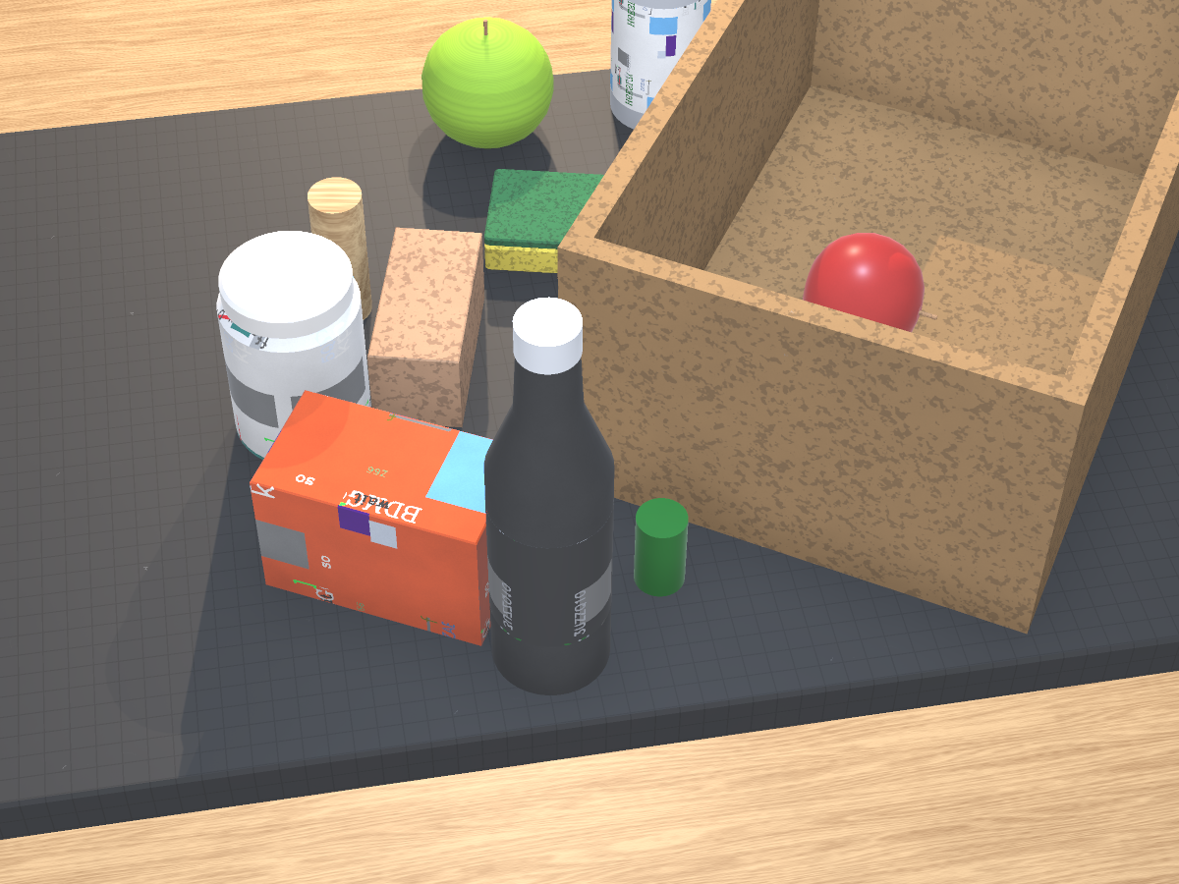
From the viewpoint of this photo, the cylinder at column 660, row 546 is 1116 mm away.
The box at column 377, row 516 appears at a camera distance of 1075 mm.
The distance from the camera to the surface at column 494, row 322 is 1279 mm.
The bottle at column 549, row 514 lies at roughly 1001 mm from the camera.
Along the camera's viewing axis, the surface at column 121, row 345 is 1265 mm out.
